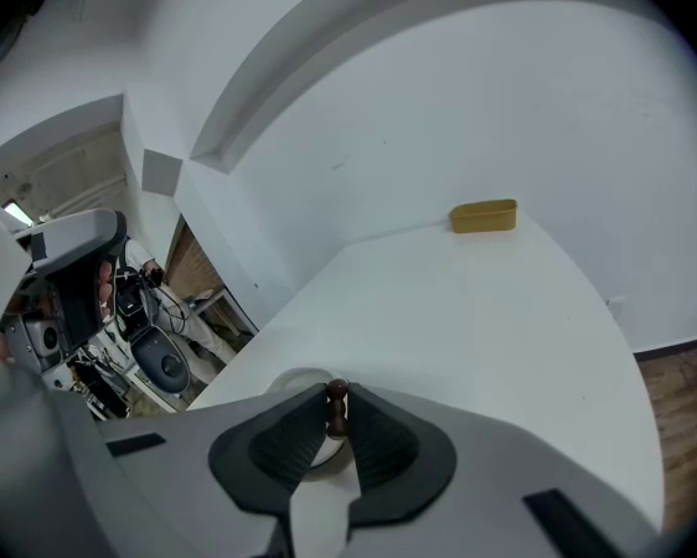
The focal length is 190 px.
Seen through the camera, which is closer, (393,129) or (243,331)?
(393,129)

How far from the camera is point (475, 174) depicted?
43.7cm

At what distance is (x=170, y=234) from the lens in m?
1.456

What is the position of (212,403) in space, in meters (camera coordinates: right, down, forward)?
(-0.247, 0.226, 0.252)

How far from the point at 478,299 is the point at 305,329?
1.013ft

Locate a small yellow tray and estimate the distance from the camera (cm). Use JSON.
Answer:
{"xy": [484, 216], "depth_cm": 38.4}

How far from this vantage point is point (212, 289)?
1.827 meters

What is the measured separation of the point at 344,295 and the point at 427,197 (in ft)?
1.316

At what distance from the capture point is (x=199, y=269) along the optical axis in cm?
184.2

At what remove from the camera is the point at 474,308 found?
24.1cm

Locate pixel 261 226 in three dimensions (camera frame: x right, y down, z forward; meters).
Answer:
(-0.475, -0.294, 0.952)

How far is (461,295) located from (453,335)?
0.082 m

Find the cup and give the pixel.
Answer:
(288, 382)

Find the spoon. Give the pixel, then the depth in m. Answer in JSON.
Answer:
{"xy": [339, 393], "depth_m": 0.098}

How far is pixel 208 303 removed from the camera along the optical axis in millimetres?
1518

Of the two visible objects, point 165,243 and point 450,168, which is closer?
point 450,168

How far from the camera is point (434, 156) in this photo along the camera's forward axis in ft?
1.523

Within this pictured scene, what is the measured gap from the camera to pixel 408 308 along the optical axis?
0.980ft

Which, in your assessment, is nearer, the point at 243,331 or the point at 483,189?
the point at 483,189

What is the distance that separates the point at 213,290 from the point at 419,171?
2107mm
